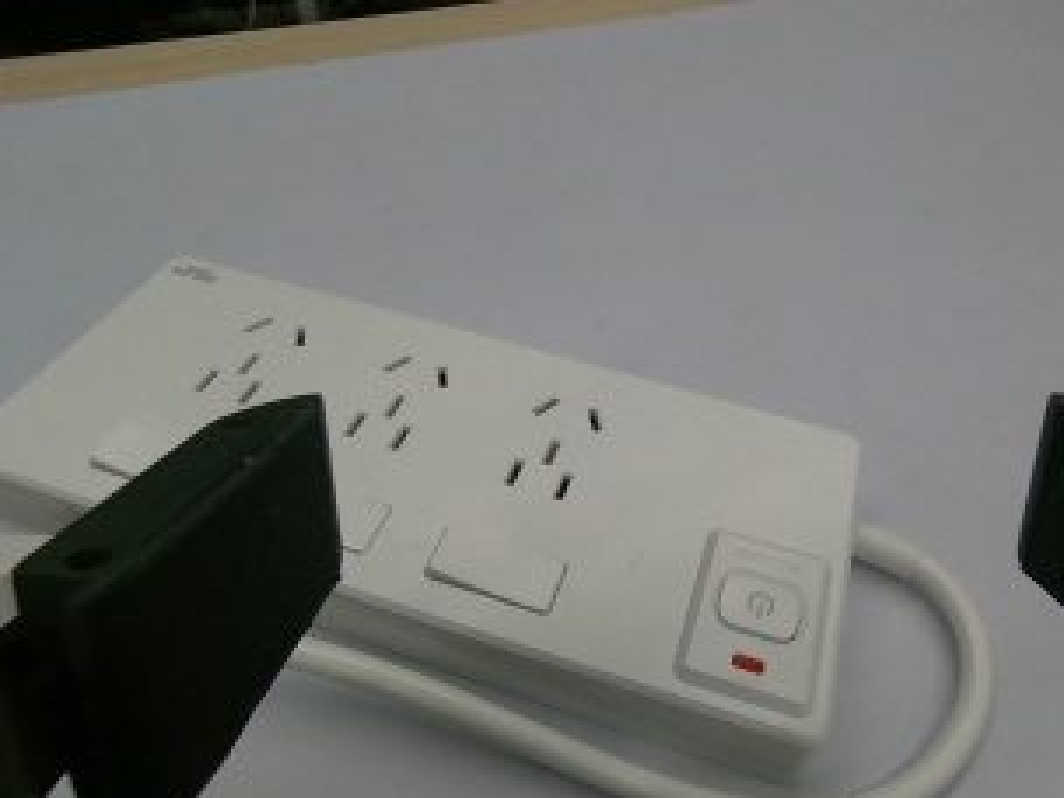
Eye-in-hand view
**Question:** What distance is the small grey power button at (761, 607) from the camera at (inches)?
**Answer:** 6 in

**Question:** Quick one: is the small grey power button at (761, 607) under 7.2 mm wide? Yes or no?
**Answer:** no

